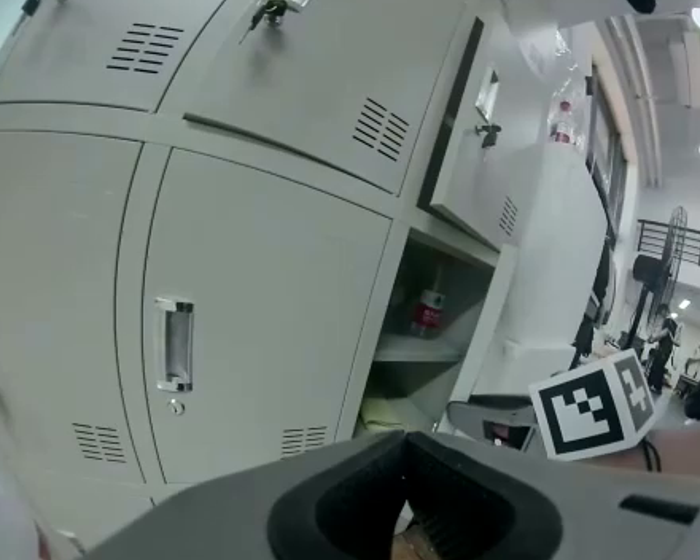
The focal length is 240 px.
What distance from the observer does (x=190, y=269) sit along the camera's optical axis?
242 millimetres

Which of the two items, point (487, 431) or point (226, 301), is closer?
point (487, 431)

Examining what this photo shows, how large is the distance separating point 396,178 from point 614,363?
0.308 meters

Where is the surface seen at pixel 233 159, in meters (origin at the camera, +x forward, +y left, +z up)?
(0.240, 0.123, 0.125)

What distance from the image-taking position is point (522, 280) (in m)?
0.448

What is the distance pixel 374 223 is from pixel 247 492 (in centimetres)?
29.6

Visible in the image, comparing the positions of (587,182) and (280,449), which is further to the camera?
(587,182)

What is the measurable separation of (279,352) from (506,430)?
0.265 metres

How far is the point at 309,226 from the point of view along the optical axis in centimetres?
28.2

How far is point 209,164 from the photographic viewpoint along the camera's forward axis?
23.2 centimetres

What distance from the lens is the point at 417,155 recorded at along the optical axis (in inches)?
12.35

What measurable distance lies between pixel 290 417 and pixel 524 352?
46.8 cm

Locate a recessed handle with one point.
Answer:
(175,344)

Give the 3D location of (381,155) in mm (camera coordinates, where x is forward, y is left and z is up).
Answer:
(295, -34, 160)

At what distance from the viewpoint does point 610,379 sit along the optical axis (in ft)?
0.291

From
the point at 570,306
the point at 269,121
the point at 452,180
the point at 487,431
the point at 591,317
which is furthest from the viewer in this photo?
the point at 591,317

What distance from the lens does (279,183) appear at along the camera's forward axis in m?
0.262

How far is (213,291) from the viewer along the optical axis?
25.5 centimetres
